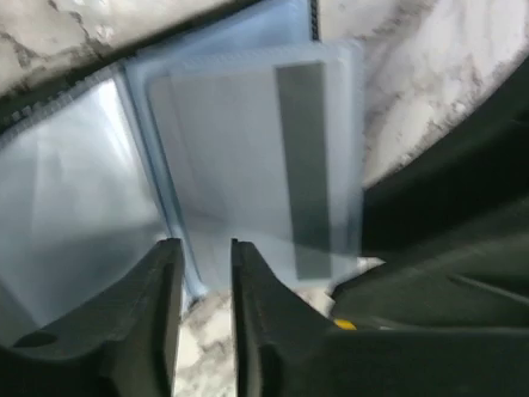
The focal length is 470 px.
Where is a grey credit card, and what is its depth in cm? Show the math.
Position in the image: (247, 156)
Endpoints: (170, 169), (362, 162)
Apparent size = sqrt((362 - 170)^2 + (169 - 162)^2) = 192 px
True size ≈ 5.9 cm
Distance = focal length * true size / apparent size = 470 * 5.9 / 192 = 14.4 cm
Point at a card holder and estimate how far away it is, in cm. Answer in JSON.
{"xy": [34, 200], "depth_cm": 11.6}
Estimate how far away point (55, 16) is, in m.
0.113
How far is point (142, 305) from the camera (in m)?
0.092
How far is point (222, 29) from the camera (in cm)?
13.8
